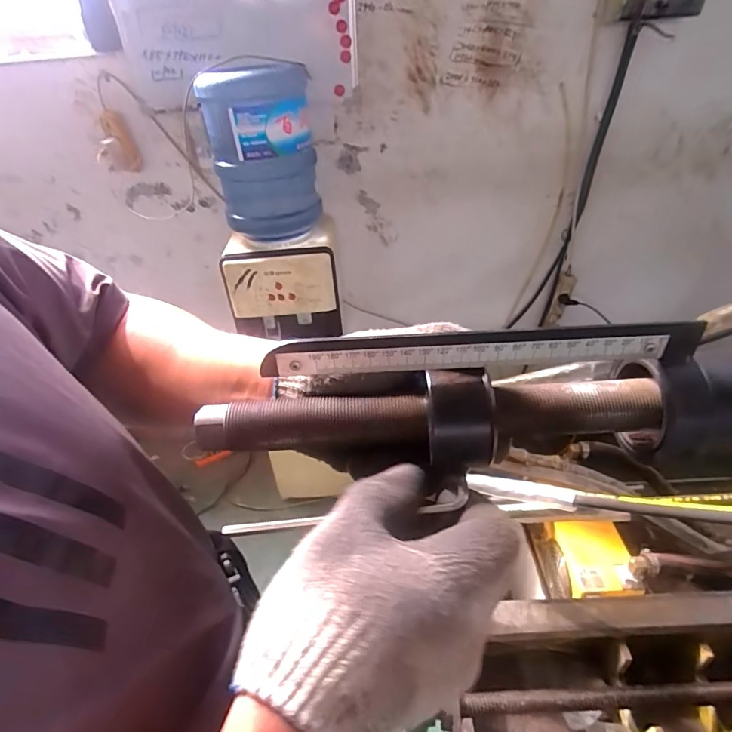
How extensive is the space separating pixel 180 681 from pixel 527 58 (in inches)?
55.39

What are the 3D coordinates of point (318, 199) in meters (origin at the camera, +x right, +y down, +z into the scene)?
(-0.131, -0.456, 1.251)

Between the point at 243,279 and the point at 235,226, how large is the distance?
13.4cm

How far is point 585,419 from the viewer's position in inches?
10.66

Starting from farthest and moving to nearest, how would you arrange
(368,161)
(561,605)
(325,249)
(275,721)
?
(368,161), (325,249), (561,605), (275,721)

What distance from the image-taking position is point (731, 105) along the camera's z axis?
120.2cm

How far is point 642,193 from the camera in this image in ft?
4.475

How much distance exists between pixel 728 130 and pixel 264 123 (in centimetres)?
123.3

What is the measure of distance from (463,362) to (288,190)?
3.443ft

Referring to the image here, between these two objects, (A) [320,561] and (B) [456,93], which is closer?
(A) [320,561]

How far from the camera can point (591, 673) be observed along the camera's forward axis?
0.791 metres

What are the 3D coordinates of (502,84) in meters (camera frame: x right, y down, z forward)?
(0.358, -0.736, 1.193)

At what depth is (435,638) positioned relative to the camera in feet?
0.633

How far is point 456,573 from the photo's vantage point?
0.203 metres

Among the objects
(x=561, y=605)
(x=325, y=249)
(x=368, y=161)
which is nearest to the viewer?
(x=561, y=605)

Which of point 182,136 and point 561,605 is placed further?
point 182,136

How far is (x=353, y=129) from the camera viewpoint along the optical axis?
1.267 m

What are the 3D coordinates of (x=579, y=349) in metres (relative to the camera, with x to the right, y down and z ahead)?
(0.116, -0.009, 0.248)

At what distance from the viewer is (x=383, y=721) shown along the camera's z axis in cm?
19.3

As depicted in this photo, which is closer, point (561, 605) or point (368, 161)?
point (561, 605)

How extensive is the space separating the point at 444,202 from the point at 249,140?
0.628 metres

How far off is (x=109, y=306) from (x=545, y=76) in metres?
1.252

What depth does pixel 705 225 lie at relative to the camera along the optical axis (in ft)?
4.488
